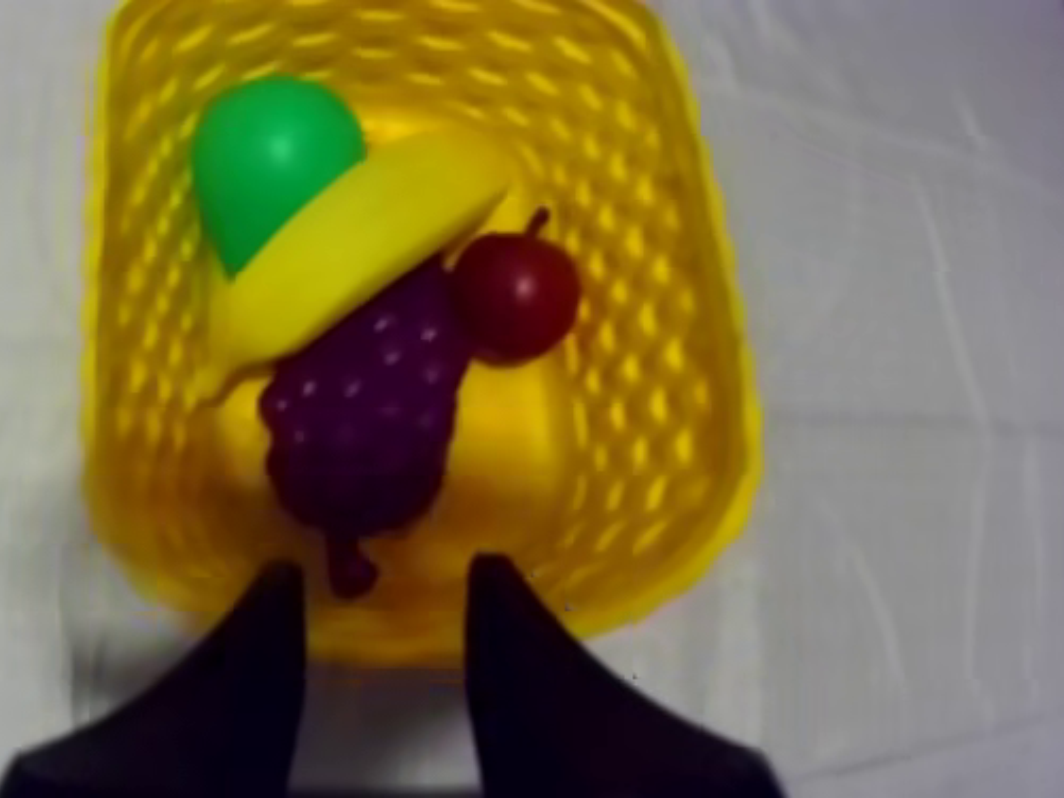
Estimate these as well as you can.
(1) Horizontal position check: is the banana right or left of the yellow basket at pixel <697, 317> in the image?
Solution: Left.
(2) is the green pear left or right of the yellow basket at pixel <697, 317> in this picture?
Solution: Left.
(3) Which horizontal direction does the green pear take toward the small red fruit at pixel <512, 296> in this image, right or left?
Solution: Right.
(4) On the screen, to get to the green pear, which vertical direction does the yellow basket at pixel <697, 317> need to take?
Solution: Up.
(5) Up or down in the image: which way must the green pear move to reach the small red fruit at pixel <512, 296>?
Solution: Down.
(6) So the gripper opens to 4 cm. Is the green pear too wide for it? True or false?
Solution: True.
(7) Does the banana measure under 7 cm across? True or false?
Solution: True.
